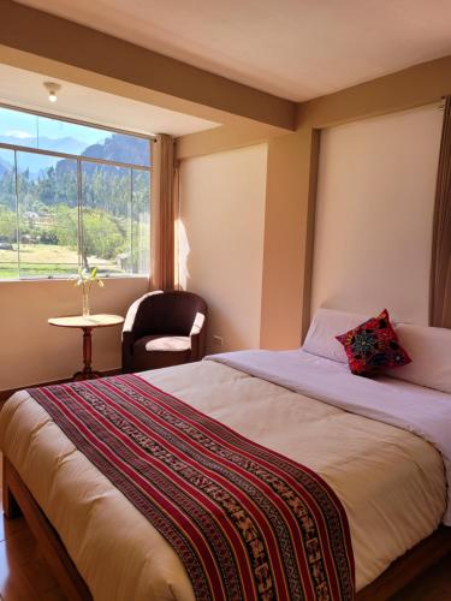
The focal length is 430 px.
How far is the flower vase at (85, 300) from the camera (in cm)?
406.2
